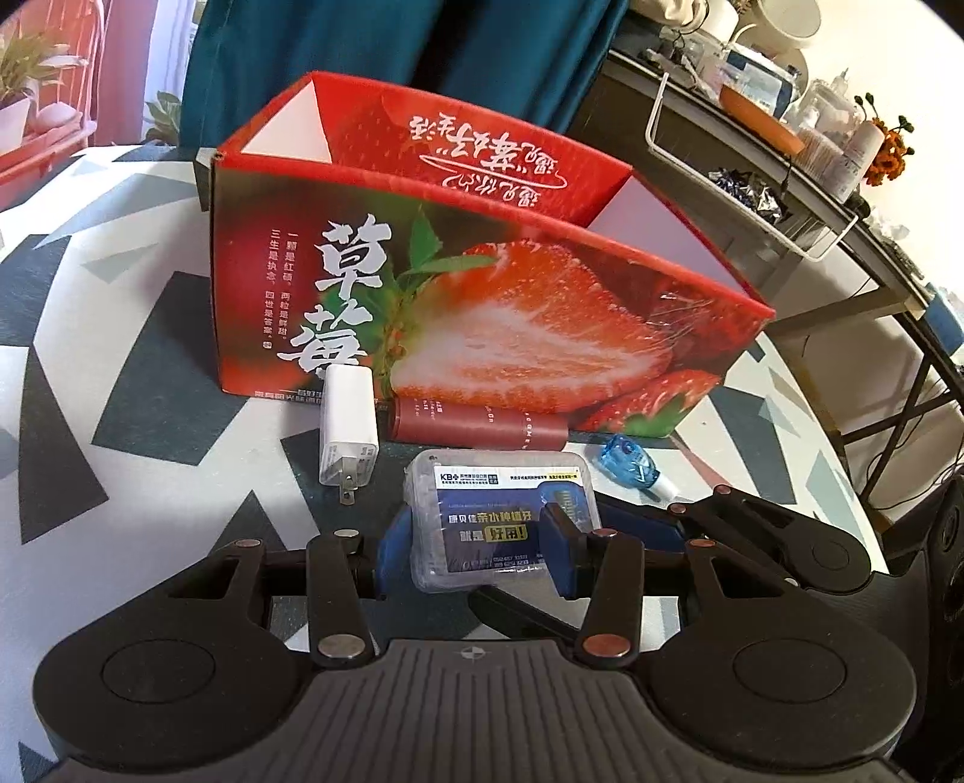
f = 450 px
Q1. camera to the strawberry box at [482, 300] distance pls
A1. Its depth is about 19.4 cm.

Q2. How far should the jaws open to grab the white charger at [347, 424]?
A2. Best guess: 2.5 cm.

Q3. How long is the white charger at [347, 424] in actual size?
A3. Somewhere around 6.5 cm.

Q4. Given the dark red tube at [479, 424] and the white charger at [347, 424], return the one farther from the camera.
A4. The dark red tube is further.

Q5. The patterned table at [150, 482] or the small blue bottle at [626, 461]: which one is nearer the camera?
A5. That's the patterned table.

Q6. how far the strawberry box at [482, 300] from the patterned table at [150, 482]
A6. Estimated: 17.5 cm.

